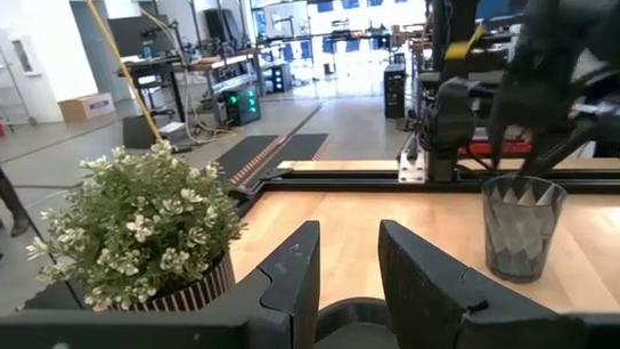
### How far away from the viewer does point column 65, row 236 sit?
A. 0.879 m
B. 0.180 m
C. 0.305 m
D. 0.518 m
C

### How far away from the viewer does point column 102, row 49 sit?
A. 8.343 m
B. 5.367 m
B

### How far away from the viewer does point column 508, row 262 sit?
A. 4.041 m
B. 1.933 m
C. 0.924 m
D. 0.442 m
D

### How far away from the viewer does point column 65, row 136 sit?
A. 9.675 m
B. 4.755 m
B

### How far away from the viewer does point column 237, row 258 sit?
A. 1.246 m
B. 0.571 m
B

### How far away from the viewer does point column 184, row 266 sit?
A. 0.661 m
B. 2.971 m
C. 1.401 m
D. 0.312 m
D

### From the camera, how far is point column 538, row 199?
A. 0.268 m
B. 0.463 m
B

